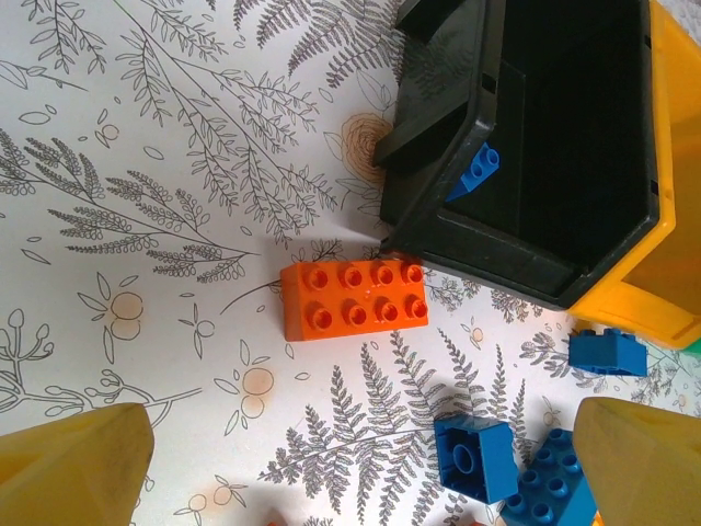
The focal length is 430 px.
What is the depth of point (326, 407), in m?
0.187
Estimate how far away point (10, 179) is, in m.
0.145
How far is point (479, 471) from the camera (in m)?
0.192
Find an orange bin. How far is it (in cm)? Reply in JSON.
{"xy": [648, 296], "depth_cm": 24.7}
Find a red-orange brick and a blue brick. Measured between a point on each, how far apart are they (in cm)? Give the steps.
Red-orange brick: at (332, 298), depth ≈ 17.7 cm
Blue brick: at (478, 468), depth ≈ 19.3 cm
Difference across the image ≈ 10.3 cm
Depth difference = 19.3 − 17.7 = 1.6 cm
Total distance = √(difference across the image² + depth difference²) = √(10.3² + 1.6²) = 10.4 cm
